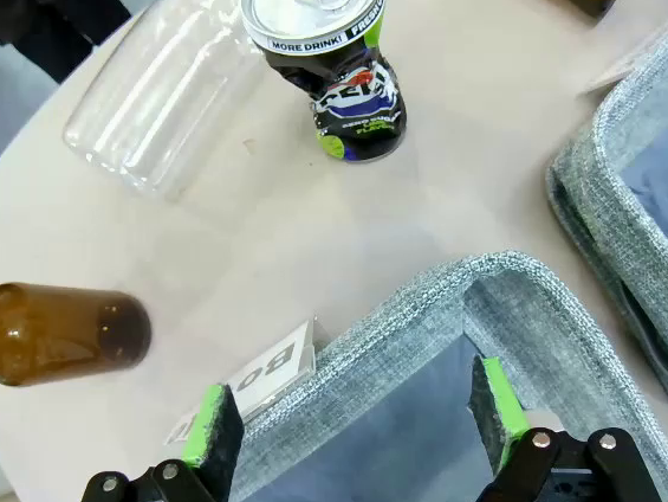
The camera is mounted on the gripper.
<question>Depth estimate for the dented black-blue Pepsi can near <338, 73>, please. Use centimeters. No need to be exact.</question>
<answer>approx. 16 centimeters</answer>
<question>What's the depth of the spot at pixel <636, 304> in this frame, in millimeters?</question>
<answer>approx. 188 millimeters</answer>
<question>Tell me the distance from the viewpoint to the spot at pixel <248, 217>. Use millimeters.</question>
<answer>approx. 263 millimeters</answer>
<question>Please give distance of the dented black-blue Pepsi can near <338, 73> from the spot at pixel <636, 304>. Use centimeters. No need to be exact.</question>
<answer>approx. 19 centimeters</answer>
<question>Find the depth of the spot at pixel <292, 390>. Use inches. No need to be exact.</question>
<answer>approx. 7 inches</answer>
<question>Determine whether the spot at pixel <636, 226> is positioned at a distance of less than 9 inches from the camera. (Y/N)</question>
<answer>Y</answer>
